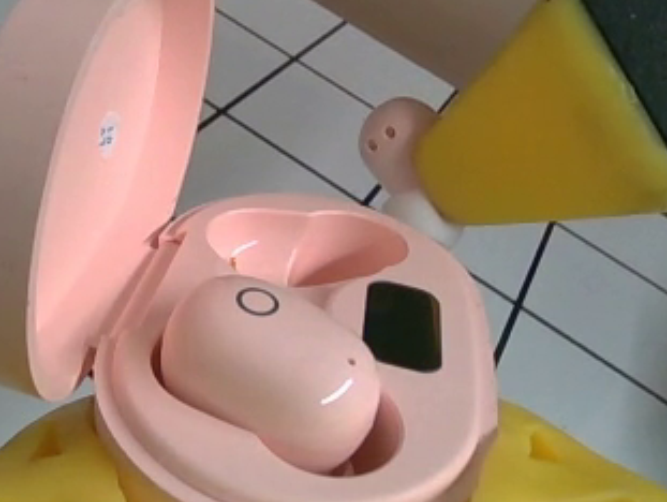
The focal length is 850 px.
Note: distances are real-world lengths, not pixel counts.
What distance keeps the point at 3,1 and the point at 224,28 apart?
148 millimetres

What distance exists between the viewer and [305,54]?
58.2 cm

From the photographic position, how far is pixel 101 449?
7.7 cm

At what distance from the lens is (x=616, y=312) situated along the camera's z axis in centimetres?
51.4

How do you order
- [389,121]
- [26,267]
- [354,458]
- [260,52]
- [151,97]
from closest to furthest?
[26,267] → [354,458] → [151,97] → [389,121] → [260,52]

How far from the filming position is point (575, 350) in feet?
1.551

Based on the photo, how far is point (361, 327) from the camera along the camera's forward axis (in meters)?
0.092

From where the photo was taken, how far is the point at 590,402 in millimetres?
448

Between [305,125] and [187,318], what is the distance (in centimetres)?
44.9

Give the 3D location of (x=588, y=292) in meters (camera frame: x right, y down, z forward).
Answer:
(0.149, 0.023, 0.517)

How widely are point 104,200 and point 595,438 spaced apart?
380mm

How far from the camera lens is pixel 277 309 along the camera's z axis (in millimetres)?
80

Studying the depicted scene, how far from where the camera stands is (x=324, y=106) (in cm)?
54.6

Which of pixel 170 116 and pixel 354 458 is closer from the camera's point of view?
pixel 354 458

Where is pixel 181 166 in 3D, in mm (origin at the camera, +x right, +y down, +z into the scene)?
(-20, -11, 112)

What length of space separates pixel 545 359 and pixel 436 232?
33.5 cm

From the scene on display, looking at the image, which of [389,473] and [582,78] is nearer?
[389,473]
